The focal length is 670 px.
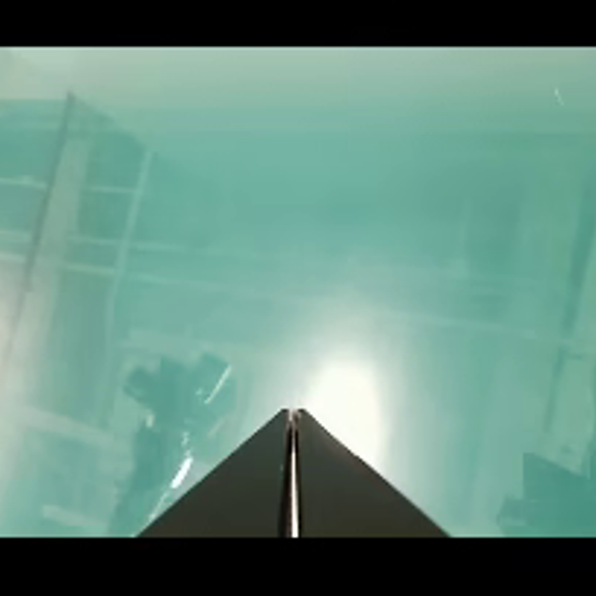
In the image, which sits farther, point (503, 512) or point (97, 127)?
point (97, 127)

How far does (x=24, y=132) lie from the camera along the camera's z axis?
22.99 inches

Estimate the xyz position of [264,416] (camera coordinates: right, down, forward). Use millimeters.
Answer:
(-22, 79, 441)

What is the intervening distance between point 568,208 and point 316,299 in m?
0.159

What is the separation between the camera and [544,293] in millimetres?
394

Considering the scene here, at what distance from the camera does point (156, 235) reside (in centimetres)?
50.6

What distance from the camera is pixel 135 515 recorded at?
1.507 ft

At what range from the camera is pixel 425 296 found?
42.0cm

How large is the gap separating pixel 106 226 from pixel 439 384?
0.287 meters

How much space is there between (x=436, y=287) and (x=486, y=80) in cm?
13.4

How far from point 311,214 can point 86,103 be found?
9.37 inches

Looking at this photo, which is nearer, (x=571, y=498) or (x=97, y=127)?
(x=571, y=498)

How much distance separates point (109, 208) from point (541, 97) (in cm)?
31.9

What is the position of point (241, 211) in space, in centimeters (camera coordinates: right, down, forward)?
(-4.1, -6.2, 48.2)

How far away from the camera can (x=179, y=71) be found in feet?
1.738

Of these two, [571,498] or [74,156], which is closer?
[571,498]

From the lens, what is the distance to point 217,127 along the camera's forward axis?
0.505 metres

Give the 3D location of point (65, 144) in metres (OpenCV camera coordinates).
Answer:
(-0.196, -0.130, 0.562)

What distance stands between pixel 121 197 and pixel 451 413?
302mm

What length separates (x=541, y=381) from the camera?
0.385 m

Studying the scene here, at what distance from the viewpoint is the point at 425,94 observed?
44.7 cm
